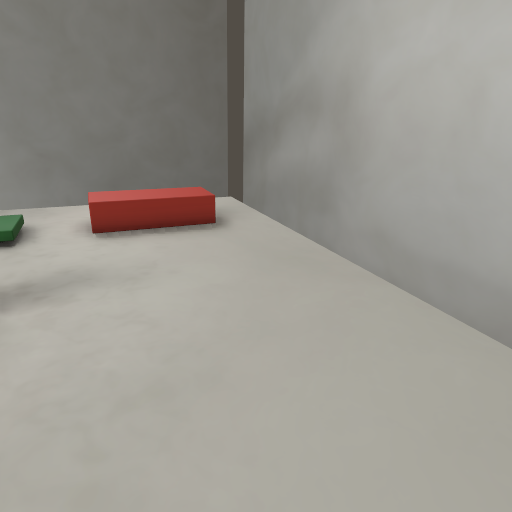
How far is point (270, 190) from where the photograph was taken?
196.8 cm

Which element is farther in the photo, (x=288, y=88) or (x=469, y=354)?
(x=288, y=88)

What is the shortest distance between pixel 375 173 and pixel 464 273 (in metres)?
0.433

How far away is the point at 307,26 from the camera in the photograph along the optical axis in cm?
148.1

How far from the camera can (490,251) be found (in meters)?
0.890

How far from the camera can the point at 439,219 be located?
1013 mm

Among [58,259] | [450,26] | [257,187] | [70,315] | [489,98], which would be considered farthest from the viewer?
[257,187]

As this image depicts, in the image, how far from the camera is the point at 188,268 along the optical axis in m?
0.501

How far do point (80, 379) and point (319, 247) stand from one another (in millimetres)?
404

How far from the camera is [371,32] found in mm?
1165

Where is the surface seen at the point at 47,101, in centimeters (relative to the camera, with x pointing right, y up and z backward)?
(-159.4, 118.1, -286.6)

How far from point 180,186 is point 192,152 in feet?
1.075

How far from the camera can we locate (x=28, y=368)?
0.969ft

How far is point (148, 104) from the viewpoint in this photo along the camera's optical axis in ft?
10.323

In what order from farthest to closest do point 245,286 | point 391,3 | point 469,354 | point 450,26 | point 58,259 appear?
point 391,3
point 450,26
point 58,259
point 245,286
point 469,354

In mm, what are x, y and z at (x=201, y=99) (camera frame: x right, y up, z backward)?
(-480, 1378, -3299)

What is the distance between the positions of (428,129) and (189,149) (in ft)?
8.811

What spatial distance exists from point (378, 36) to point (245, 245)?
93.2 centimetres

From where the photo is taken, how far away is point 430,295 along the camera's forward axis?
1.071 m

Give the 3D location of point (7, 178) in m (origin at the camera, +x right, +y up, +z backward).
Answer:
(-1.938, 0.604, -2.922)

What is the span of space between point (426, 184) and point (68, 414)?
40.77 inches

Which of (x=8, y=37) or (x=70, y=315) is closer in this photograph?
(x=70, y=315)

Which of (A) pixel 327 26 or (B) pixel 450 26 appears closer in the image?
(B) pixel 450 26
